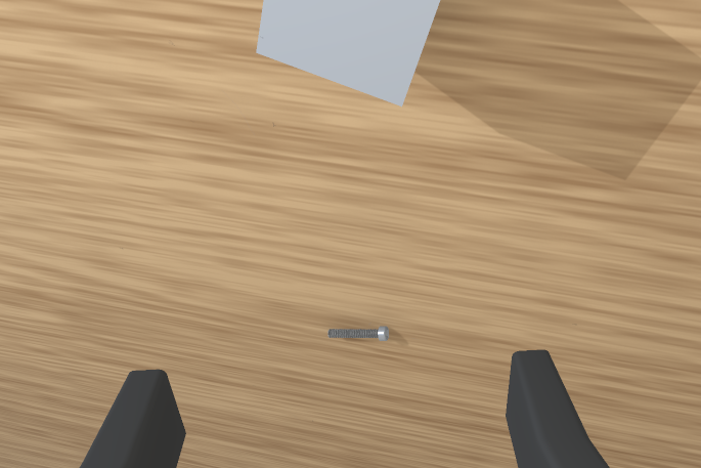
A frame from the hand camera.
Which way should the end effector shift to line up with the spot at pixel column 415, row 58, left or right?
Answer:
right
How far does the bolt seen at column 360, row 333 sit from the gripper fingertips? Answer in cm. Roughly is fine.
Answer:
27
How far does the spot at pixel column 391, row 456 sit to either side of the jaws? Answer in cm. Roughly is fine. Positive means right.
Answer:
+2
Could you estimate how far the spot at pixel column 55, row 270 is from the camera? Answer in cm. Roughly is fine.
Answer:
44
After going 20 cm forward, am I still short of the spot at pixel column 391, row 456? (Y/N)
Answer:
Y
